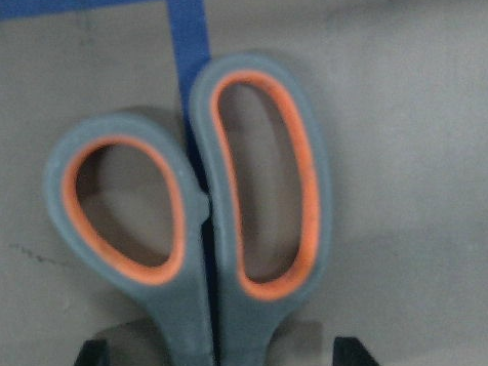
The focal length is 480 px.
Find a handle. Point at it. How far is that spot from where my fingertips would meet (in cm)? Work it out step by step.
Where the fingertips would meet: at (222, 356), depth ≈ 15.9 cm
Handle: at (253, 307), depth ≈ 14.1 cm
Ahead = object depth - fingertip depth = 14.1 - 15.9 = -1.8 cm
Right of the fingertips ≈ 0.8 cm
Down from the fingertips ≈ -1.9 cm
Straight-line distance = √(ahead² + right² + down²) = √((-1.8)² + 0.8² + (-1.9)²) = 2.7 cm
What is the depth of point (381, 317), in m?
0.155
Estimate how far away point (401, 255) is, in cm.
15.1
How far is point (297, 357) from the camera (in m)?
0.156
